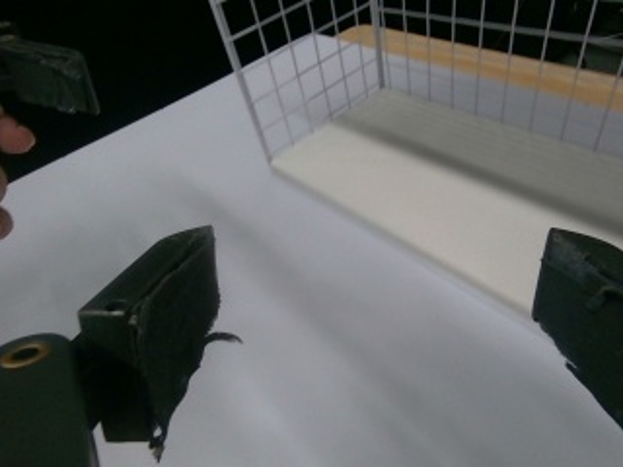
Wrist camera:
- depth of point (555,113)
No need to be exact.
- Point (555,113) sits about 36 centimetres away.
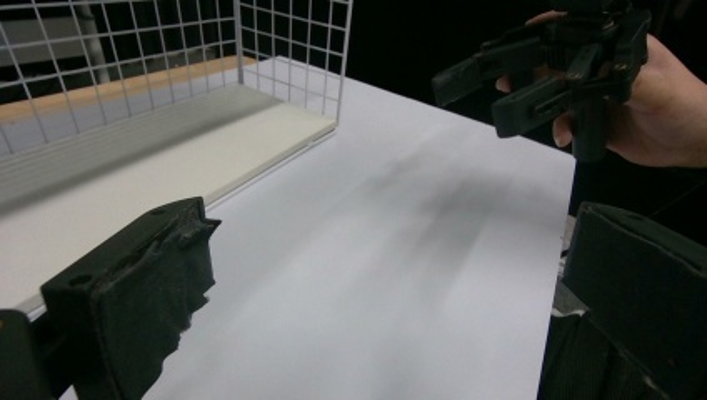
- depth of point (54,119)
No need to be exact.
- Point (54,119) sits about 36 centimetres away.
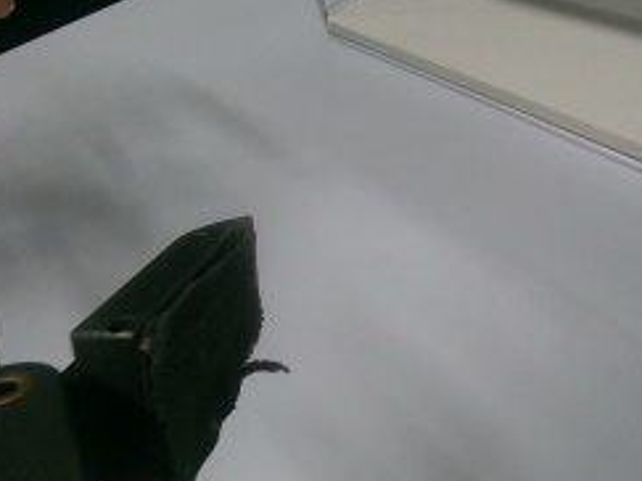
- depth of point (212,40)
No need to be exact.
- Point (212,40) sits about 45 centimetres away.
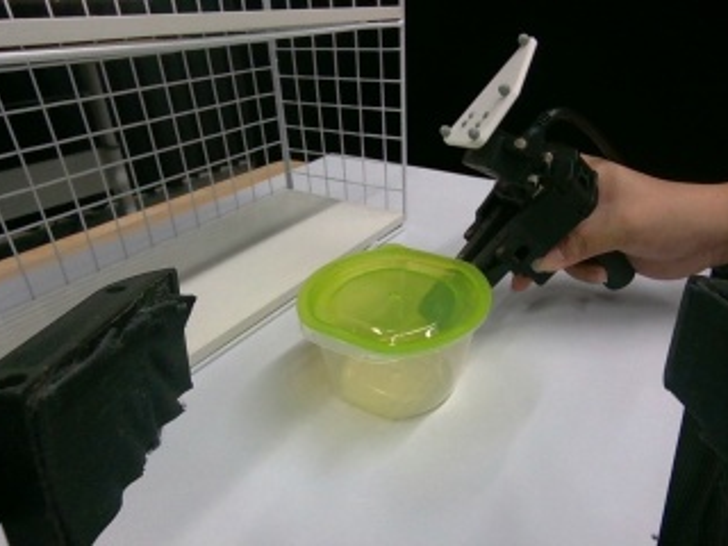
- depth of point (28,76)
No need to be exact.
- Point (28,76) sits about 42 centimetres away.
